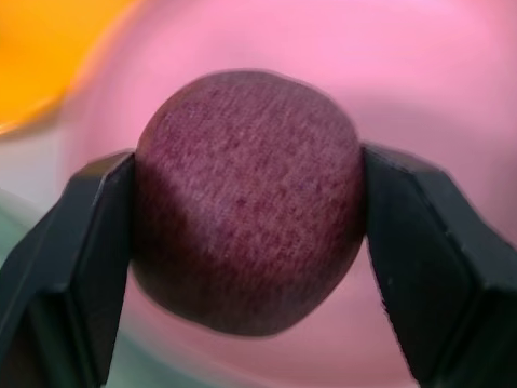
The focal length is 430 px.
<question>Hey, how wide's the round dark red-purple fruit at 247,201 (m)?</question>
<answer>The round dark red-purple fruit at 247,201: about 0.049 meters.</answer>
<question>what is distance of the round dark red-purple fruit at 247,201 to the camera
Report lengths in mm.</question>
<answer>Estimated at 82 millimeters.</answer>
